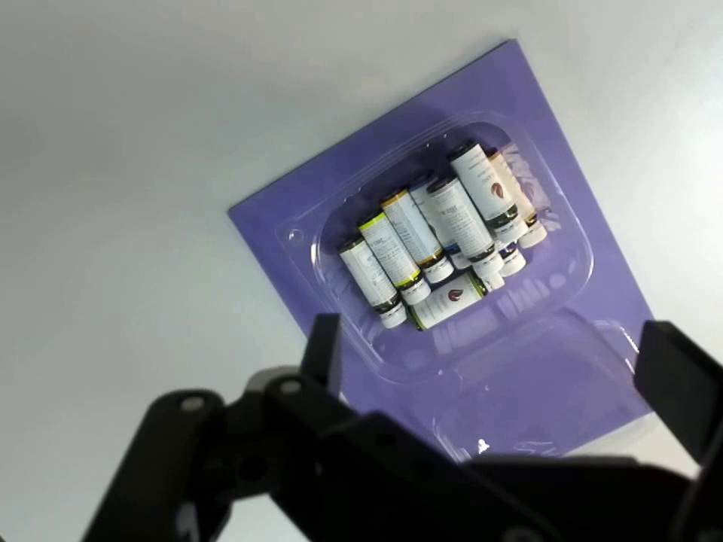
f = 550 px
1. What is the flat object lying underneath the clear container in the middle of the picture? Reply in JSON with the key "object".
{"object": "purple mat"}
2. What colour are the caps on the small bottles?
White
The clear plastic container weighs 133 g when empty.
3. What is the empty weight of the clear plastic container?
133 g
4. Give me the direct distance from the surface at (x=629, y=161) to the colourless bowl at pixel (x=585, y=257). Reply in plain English.
Roughly 7.9 centimetres.
5. Give me the depth of the colourless bowl at pixel (x=585, y=257). Reply in plain English.
The colourless bowl at pixel (x=585, y=257) sits about 43.1 centimetres away.
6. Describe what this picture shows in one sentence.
A clear plastic container holding a pile of small labelled bottles sits on a purple mat on a pale surface, with dark gripper parts in the foreground.
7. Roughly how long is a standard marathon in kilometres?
A standard marathon is about 42 kilometres long.
